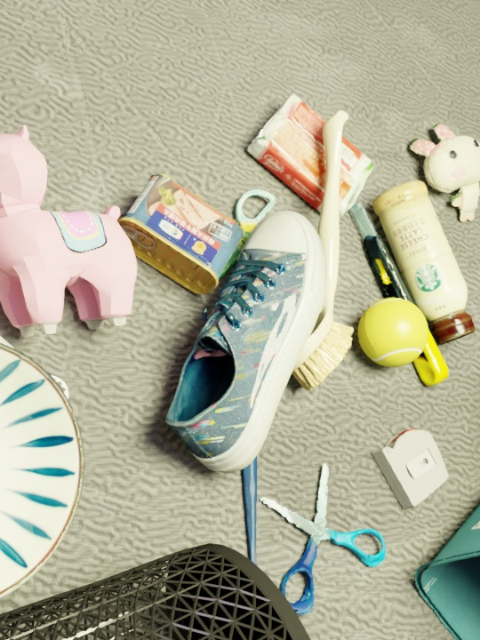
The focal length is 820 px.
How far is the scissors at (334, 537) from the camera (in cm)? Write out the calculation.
Opposite edges: (320, 467), (382, 561)
True size parallel to the image plane: about 9.6 cm
Size in pixels = sqrt((382 - 320)^2 + (561 - 467)^2) = 113 px
Depth = focal length * true size / size in pixels = 820 * 9.6 / 113 = 69.7 cm
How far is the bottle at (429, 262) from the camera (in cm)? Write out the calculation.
Opposite edges: (394, 186), (456, 339)
True size parallel to the image plane: about 16.6 cm
Size in pixels = sqrt((456 - 394)^2 + (339 - 186)^2) = 165 px
Depth = focal length * true size / size in pixels = 820 * 16.6 / 165 = 82.5 cm
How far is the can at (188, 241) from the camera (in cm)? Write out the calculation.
Opposite edges: (133, 203), (229, 267)
True size parallel to the image plane: about 10.0 cm
Size in pixels = sqrt((229 - 133)^2 + (267 - 203)^2) = 115 px
Depth = focal length * true size / size in pixels = 820 * 10.0 / 115 = 71.3 cm
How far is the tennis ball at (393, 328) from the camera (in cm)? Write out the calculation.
Opposite edges: (356, 332), (430, 332)
True size parallel to the image plane: about 6.9 cm
Size in pixels = 430 - 356 = 74 px
Depth = focal length * true size / size in pixels = 820 * 6.9 / 74 = 76.5 cm
